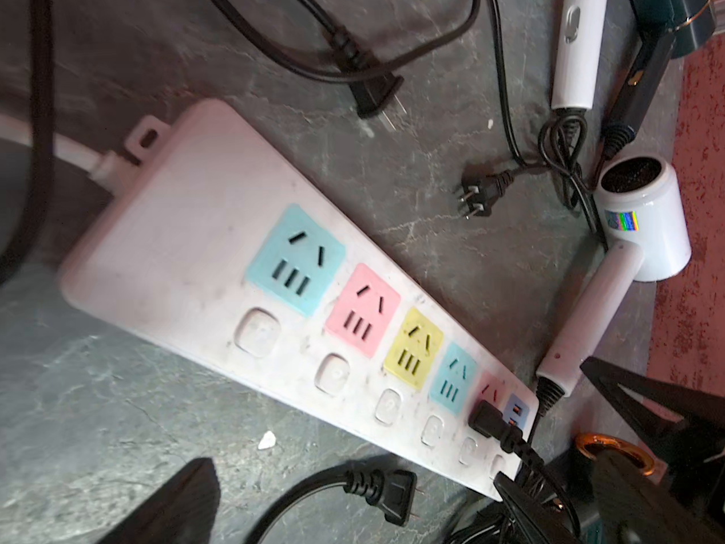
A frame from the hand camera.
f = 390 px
**If the photo were a map with north at the top, would the black plug at x=388, y=488 be north of the white blow dryer at x=636, y=194?**
no

**Would the white blow dryer at x=636, y=194 lead if the power strip at x=220, y=261 and the white blow dryer at x=636, y=194 got reeled in toward the camera together?**
no

**If the white blow dryer at x=636, y=194 should be pushed away from the black plug at x=388, y=488, do the fingers go on its left or right side in the camera image?**
left

**Applying a synthetic depth-of-field filter focused right near the lens, which would lose more detail, the black plug at x=388, y=488 or the power strip at x=220, y=261?**
the black plug

**Which side of the power strip at x=220, y=261, left or right in the camera view, faces away from the white blow dryer at x=636, y=194?**
left

**Suppose the white blow dryer at x=636, y=194 and the black plug at x=388, y=488 traded spots. Would the white blow dryer at x=636, y=194 then be nearer the camera than the black plug at x=388, y=488?**
yes

